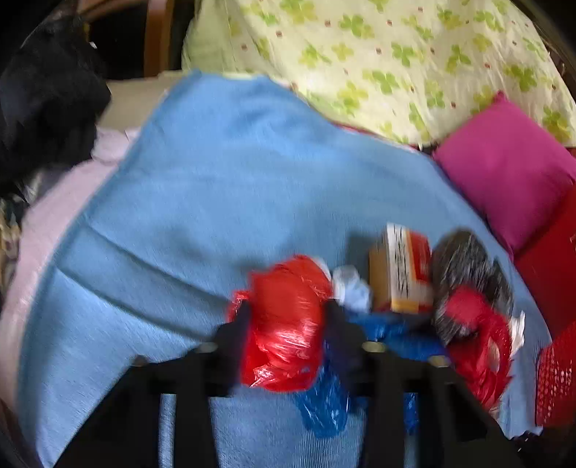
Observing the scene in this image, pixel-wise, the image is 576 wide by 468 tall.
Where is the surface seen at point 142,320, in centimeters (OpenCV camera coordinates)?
(-10.6, 6.1, 12.8)

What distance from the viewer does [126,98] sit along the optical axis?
333 millimetres

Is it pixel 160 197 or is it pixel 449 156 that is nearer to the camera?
pixel 160 197

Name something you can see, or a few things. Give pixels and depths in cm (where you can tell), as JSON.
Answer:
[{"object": "blue blanket", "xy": [199, 201], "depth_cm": 22.2}, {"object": "magenta pillow", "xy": [506, 173]}, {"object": "blue plastic bag", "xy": [323, 403], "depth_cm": 10.7}, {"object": "red mesh basket", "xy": [557, 380]}, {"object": "orange carton", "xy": [400, 271], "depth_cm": 15.3}, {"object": "crumpled red plastic bag", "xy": [286, 322], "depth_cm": 9.8}]

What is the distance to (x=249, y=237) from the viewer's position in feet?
0.665

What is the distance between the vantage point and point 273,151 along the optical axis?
1.066 feet

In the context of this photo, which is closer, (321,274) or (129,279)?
(321,274)

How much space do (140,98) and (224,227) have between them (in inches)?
16.05

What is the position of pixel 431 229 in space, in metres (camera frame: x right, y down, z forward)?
(0.202, -0.009, 0.269)

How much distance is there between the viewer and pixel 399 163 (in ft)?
1.341

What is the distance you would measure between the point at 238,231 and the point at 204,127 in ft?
0.719

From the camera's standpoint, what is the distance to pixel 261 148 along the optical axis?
1.061ft

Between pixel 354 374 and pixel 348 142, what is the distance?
437mm

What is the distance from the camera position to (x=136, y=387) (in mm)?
47

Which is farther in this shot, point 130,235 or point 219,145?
point 219,145

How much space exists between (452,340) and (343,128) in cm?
50.3

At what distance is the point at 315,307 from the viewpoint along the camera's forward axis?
0.104 m

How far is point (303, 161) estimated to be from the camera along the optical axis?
1.057 ft
